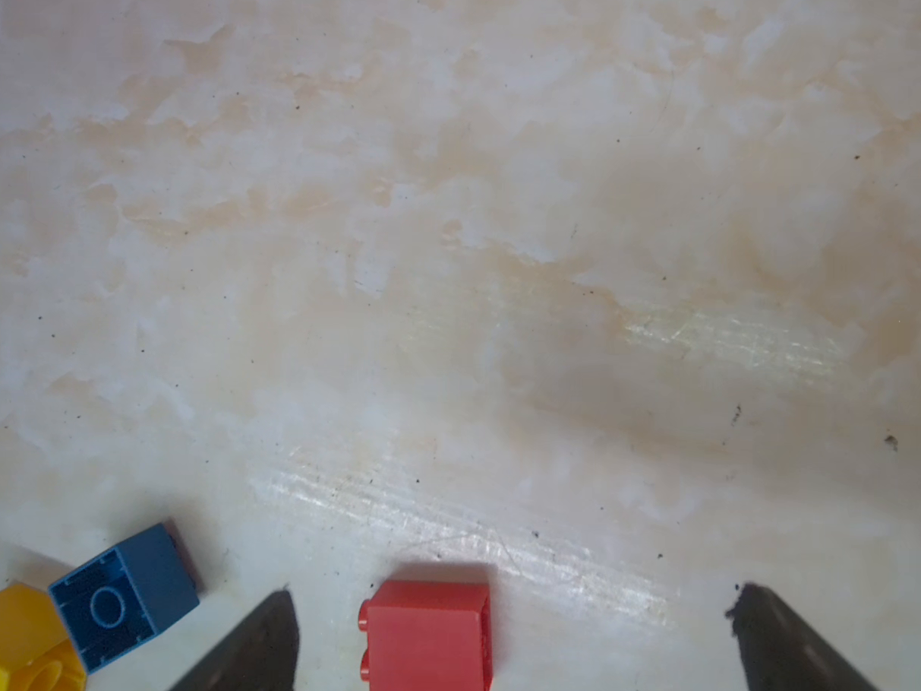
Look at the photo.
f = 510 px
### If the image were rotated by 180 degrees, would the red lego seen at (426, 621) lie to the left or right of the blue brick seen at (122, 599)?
Left.

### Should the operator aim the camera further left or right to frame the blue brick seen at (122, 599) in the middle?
Left.

